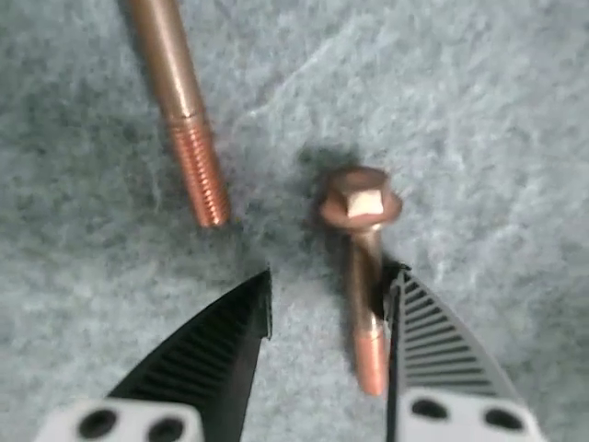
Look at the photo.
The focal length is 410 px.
Comparing pixel (493, 74) with pixel (575, 328), the nearer to the camera is pixel (493, 74).
The Euclidean distance from pixel (70, 45) to pixel (493, 74) measures ten centimetres.
The depth of pixel (541, 416) is fourteen centimetres.
